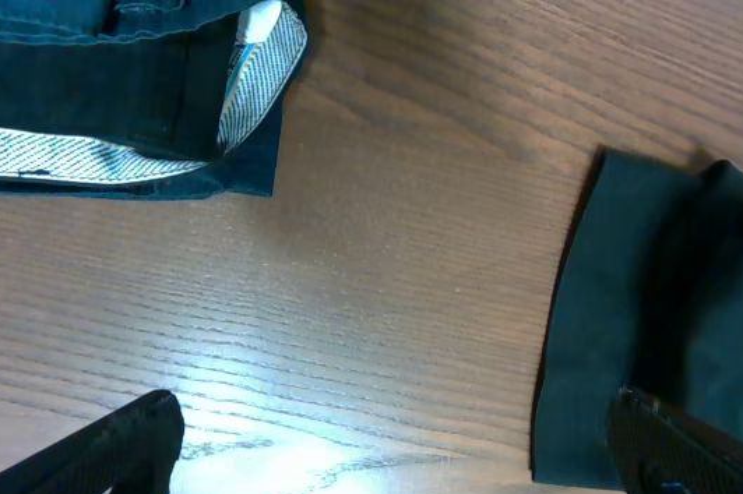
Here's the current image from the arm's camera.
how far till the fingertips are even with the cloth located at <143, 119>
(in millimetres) Around 102 millimetres forward.
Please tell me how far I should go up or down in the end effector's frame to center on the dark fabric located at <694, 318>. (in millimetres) The gripper should go 93 millimetres down.
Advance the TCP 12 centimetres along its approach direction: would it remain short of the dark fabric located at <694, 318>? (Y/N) Y.
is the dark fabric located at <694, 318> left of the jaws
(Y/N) N.
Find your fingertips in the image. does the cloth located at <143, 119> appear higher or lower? The cloth located at <143, 119> is higher in the image.
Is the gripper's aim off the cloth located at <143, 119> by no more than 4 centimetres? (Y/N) N.
